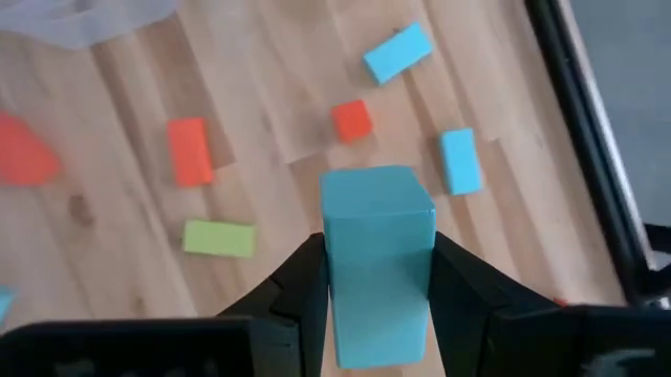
How far into the scene is the teal block, counting from the camera? Use mm. Roughly is fine.
Answer: 91 millimetres
Find the true width of the small red cube. Use mm. Roughly is fine.
Answer: 33 millimetres
Guess how far the small red cube is from the lens. Use mm. Roughly is fine.
Answer: 300 millimetres
